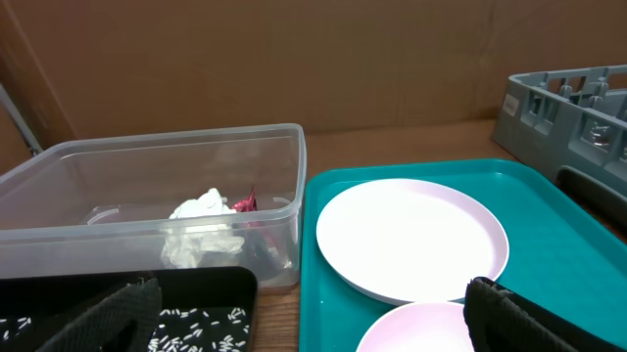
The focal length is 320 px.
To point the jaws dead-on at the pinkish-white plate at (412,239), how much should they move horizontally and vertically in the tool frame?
right: 10.5 centimeters; down: 13.6 centimeters
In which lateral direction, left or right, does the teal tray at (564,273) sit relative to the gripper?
right
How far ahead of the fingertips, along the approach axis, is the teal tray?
15.0 centimeters
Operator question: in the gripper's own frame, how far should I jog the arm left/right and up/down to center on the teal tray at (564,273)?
right: 23.0 centimeters; down: 13.4 centimeters
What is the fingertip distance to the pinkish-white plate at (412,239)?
26.6 centimeters
